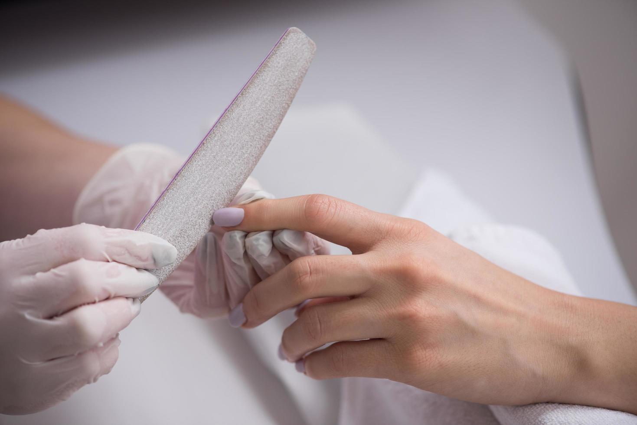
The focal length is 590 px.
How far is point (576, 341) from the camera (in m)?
0.287
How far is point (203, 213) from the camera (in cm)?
26.7
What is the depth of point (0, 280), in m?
0.239
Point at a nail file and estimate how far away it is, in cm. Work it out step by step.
Position in the image: (229, 150)
Endpoints: (142, 299), (307, 37)
Span in pixels = √((307 - 142)² + (299 - 37)²) = 310 px
True span ≈ 14.5 cm
Depth = focal length × true span / span in pixels = 590 × 14.5 / 310 = 27.6 cm
